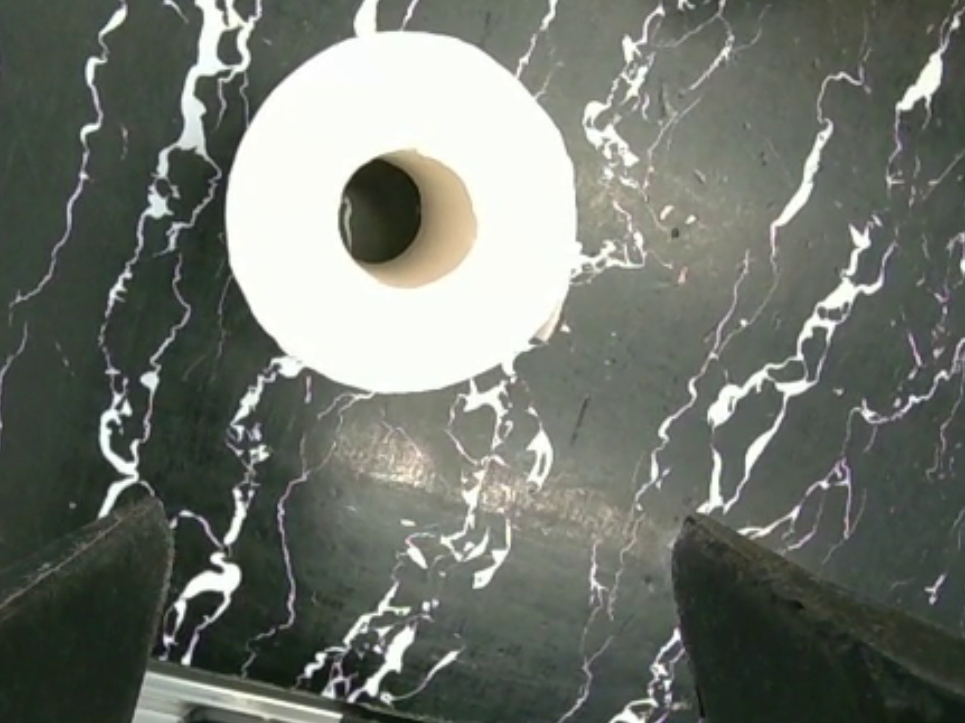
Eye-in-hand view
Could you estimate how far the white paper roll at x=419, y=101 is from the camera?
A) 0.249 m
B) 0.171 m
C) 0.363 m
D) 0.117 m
A
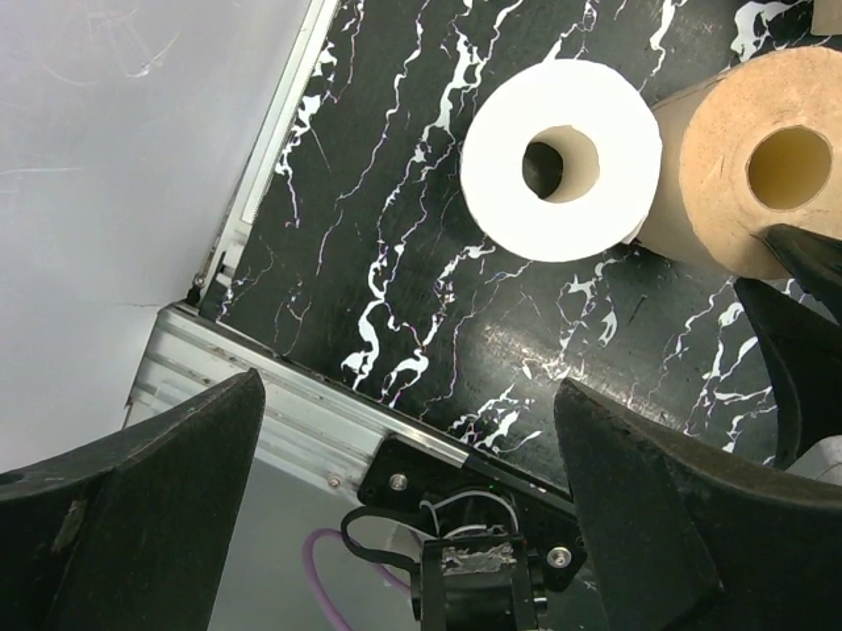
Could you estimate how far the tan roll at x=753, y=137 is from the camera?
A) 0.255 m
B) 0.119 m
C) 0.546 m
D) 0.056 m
A
